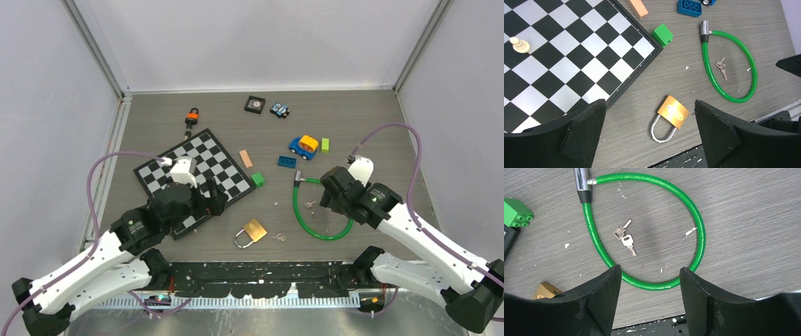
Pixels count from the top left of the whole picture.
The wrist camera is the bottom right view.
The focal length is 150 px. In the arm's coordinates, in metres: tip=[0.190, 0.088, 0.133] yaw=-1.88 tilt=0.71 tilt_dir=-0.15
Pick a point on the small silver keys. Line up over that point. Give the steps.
Small silver keys: pixel (624, 239)
Where the gripper would land: (660, 250)
Error right in the image ≈ -0.063 m
Error up in the image ≈ 0.017 m
Image right, in the arm's axes = (cos(yaw), sin(yaw)) = (cos(-1.88), sin(-1.88)) = (-0.304, -0.953)
Image up, in the arm's axes = (-sin(yaw), cos(yaw)) = (0.953, -0.304)
Move = error right · image right + error up · image up = -0.063 · (-0.304, -0.953) + 0.017 · (0.953, -0.304) = (0.035, 0.055) m
New position = tip + move = (0.190, 0.088) + (0.035, 0.055) = (0.225, 0.143) m
Distance to move = √(0.035² + 0.055²) = 0.065 m
Already lined up (within 0.02 m)? 0.065 ≥ 0.02, so no
